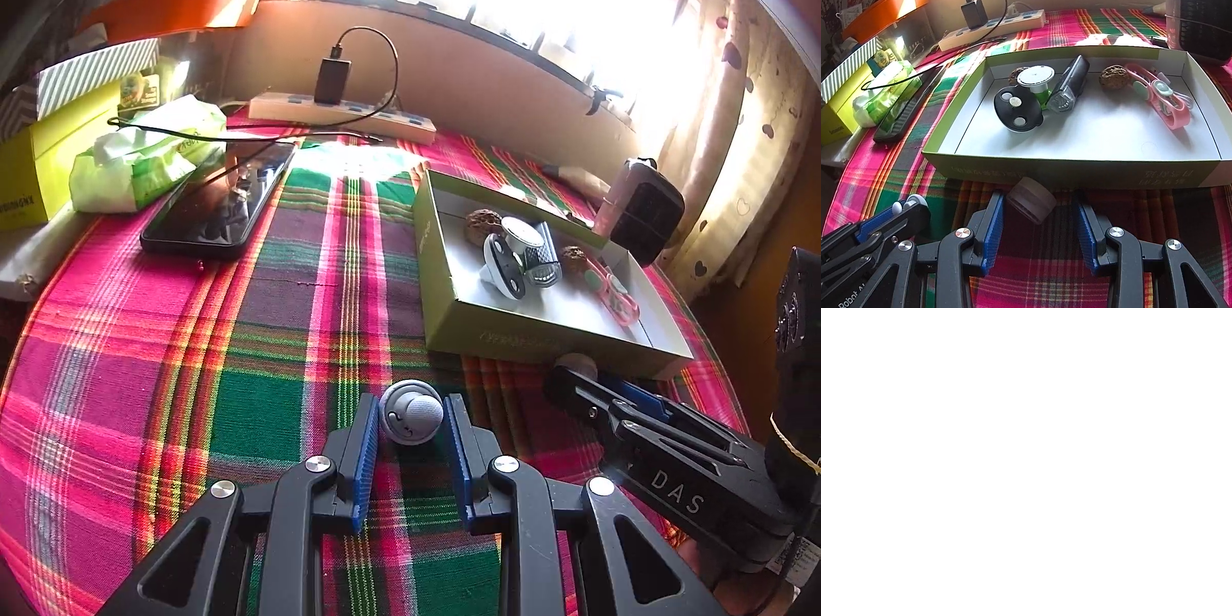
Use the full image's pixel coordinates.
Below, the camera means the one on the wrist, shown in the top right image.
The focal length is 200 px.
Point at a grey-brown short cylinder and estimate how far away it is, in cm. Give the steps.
Position in the image: (1032, 199)
Opposite edges: (1014, 186), (1049, 213)
Size in the image = sqrt((1049 - 1014)^2 + (213 - 186)^2) = 44 px
Physical size ≈ 2.6 cm
Distance = focal length * physical size / size in the image = 200 * 2.6 / 44 = 11.8 cm
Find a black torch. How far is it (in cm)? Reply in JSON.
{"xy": [1069, 86], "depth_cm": 16.3}
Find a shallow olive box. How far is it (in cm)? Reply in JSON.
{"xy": [1071, 173], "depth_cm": 11.3}
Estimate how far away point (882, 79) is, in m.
0.27
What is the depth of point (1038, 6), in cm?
45.1
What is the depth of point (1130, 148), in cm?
14.3
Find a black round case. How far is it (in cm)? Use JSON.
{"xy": [1018, 110], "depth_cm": 16.6}
